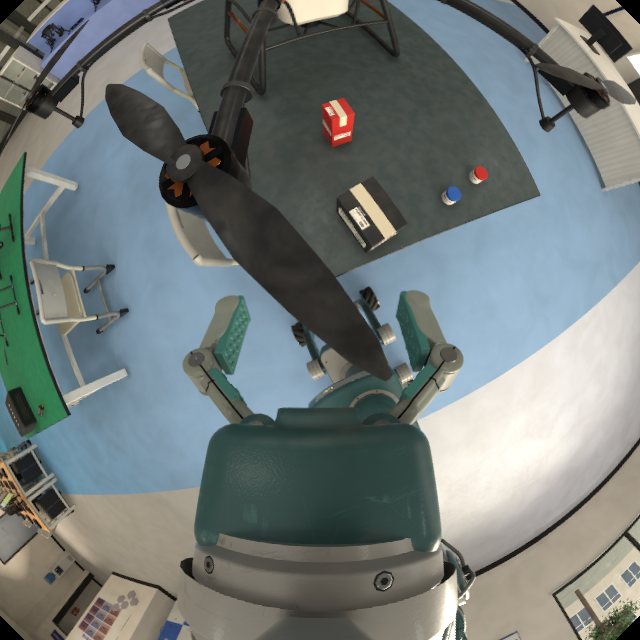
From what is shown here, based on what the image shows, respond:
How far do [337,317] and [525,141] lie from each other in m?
2.435

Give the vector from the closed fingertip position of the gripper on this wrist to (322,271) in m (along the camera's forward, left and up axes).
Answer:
(0.122, -0.001, 0.038)

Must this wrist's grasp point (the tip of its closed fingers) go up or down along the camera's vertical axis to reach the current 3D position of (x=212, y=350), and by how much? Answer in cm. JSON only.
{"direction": "down", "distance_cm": 1.9}

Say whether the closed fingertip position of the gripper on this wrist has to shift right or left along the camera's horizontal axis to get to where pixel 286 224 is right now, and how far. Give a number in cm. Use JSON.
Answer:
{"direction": "left", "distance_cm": 3.3}

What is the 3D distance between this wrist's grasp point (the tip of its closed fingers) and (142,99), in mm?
434

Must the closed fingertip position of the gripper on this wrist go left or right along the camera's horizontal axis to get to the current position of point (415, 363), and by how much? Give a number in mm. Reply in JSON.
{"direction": "right", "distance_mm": 36}

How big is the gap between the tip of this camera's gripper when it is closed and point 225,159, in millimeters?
246

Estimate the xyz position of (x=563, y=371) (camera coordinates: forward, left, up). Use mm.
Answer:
(1517, -2067, -437)

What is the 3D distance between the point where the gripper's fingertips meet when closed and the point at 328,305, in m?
0.128

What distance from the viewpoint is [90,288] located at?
1.597 m

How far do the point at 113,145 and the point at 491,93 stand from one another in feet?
10.771

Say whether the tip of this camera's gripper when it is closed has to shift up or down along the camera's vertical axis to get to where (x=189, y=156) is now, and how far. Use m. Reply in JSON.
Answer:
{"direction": "up", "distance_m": 0.178}

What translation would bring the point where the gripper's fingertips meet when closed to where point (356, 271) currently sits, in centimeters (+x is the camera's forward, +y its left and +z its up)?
(138.6, -21.2, 27.6)

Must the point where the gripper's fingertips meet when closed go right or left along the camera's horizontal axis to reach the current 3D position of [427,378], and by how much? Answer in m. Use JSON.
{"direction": "right", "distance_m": 0.035}

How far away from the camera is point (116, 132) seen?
142.0 centimetres

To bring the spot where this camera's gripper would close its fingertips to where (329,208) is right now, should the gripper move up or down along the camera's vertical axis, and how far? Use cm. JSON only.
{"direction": "up", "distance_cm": 33.7}

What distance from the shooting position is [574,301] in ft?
4.736

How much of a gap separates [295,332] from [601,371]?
2.990 metres

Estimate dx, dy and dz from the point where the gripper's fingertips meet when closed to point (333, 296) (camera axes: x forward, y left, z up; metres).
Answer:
(0.125, -0.012, 0.015)

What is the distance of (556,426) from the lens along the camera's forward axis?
5.179ft
